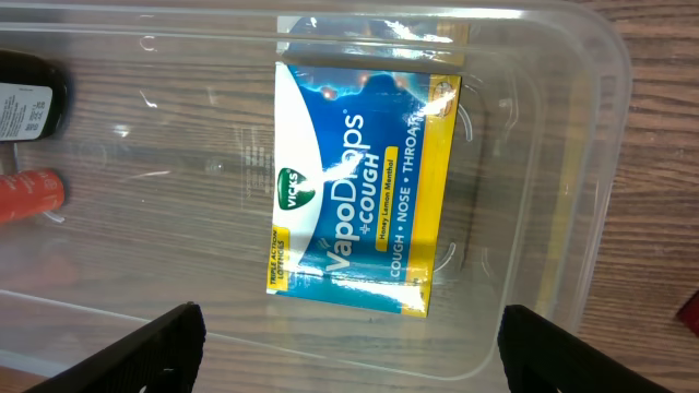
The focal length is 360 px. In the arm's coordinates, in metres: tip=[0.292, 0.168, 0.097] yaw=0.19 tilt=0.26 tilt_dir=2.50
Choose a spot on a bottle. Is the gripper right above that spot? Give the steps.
Bottle: pixel (33, 81)
Spot straight below the gripper: (374, 236)
Offset right in the picture ~ -0.192 m
Offset up in the picture ~ 0.071 m
Picture right, in the arm's axes = (cos(yaw), sin(yaw)) = (cos(0.19), sin(0.19)) = (0.982, 0.189)
Picture up, in the arm's axes = (-sin(yaw), cos(yaw)) = (-0.189, 0.982)
Move = offset right * picture right + offset up * picture up = -0.192 * (0.982, 0.189) + 0.071 * (-0.189, 0.982) = (-0.202, 0.033) m
Goal = tip + move = (0.292, 0.168) + (-0.202, 0.033) = (0.090, 0.201) m
Distance to move = sqrt((-0.202)**2 + 0.033**2) = 0.205 m
Lined up (within 0.02 m)? 0.205 >= 0.02, so no
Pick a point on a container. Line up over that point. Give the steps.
Container: pixel (154, 243)
Spot straight below the gripper: (374, 236)
Offset right in the picture ~ -0.147 m
Offset up in the picture ~ -0.031 m
Picture right, in the arm's axes = (cos(yaw), sin(yaw)) = (cos(0.19), sin(0.19)) = (0.982, 0.189)
Picture up, in the arm's axes = (-sin(yaw), cos(yaw)) = (-0.189, 0.982)
Move = offset right * picture right + offset up * picture up = -0.147 * (0.982, 0.189) + (-0.031) * (-0.189, 0.982) = (-0.138, -0.058) m
Goal = tip + move = (0.292, 0.168) + (-0.138, -0.058) = (0.154, 0.110) m
Distance to move = sqrt((-0.138)**2 + (-0.058)**2) = 0.150 m
Lined up already (within 0.02 m)? 0.150 >= 0.02, so no
